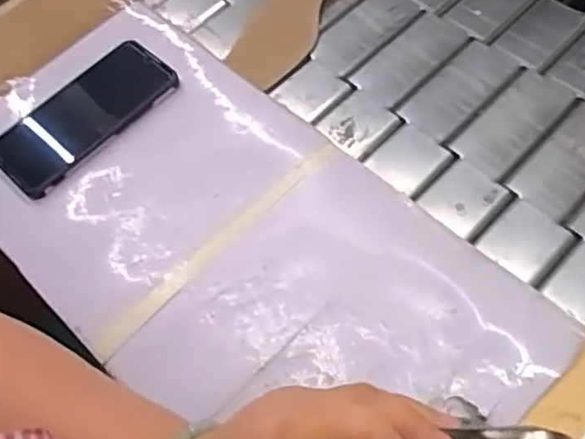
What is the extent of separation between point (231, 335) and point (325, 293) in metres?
0.076

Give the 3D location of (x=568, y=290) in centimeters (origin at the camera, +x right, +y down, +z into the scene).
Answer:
(21.9, 5.6, 45.5)

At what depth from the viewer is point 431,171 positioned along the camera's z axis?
20.86 inches

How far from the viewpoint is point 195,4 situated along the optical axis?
0.687m

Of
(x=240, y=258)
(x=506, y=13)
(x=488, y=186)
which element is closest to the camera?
(x=240, y=258)

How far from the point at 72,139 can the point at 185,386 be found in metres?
0.242

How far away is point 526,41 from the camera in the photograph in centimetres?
58.4

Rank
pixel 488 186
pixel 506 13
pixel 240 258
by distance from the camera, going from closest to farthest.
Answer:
pixel 240 258 → pixel 488 186 → pixel 506 13

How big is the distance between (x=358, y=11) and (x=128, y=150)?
0.929ft

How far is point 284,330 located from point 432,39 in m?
0.345

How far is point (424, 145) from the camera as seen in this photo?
0.546 meters

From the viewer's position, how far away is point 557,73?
558 mm

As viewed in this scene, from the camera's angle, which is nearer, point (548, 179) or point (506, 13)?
point (548, 179)

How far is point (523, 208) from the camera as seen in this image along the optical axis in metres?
0.497

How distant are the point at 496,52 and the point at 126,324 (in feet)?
1.400

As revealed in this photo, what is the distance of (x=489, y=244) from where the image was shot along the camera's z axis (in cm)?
48.3

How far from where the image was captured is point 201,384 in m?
0.449

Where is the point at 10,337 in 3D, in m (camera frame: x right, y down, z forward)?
(-0.156, 0.066, 0.359)

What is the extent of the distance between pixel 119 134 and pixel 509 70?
372 mm

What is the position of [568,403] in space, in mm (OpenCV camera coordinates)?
(177, 118, 368)

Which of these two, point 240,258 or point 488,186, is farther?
point 488,186

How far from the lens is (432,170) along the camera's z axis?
530mm
